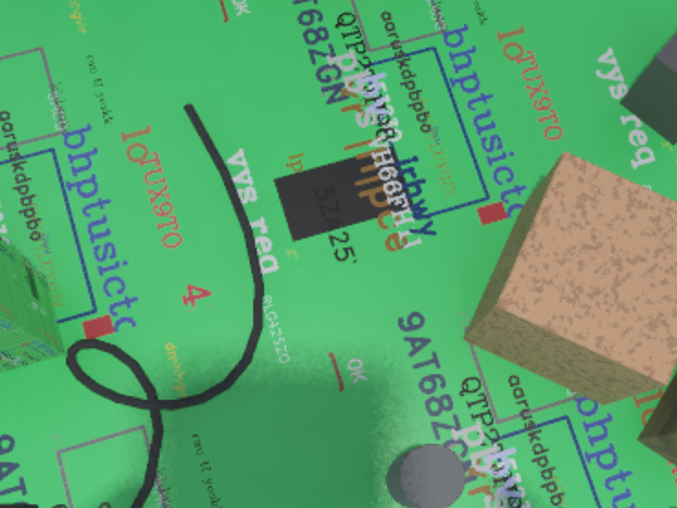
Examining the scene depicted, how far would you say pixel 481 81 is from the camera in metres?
0.457

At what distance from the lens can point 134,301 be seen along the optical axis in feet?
1.370

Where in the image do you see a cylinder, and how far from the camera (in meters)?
(426,477), 0.340 meters

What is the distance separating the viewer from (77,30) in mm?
457

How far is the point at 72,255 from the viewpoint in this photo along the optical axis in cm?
42.3

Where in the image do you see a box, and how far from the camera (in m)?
(597, 283), 0.348 m

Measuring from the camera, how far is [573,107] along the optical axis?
455 mm

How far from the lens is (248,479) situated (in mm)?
396

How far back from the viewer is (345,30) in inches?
18.22

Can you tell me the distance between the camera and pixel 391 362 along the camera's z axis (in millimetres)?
414
